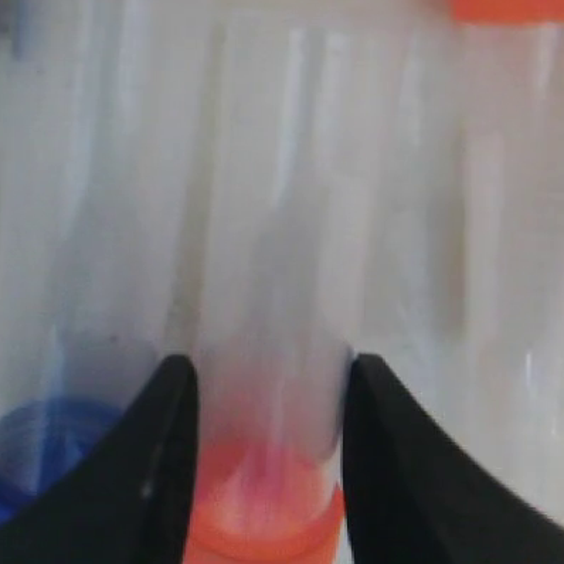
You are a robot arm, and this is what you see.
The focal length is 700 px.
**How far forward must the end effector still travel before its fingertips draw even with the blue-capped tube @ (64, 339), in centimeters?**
0.7

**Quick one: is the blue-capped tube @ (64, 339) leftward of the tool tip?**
Yes

